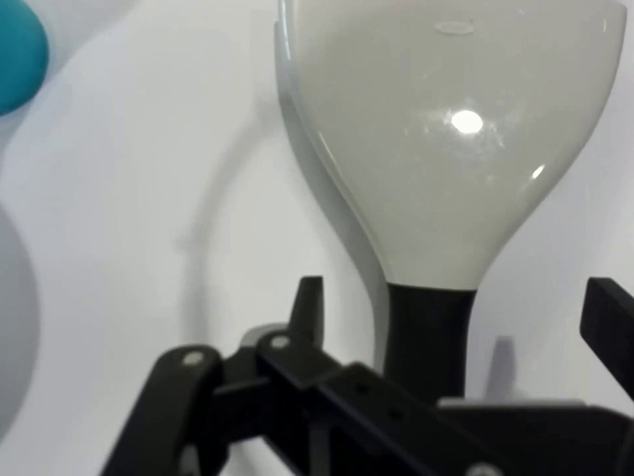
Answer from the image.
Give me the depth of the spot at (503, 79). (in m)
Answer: 0.179 metres
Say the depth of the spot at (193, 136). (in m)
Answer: 0.235 metres
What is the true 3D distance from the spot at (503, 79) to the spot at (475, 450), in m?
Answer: 0.149 metres
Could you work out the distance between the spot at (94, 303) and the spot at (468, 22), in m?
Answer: 0.201 metres
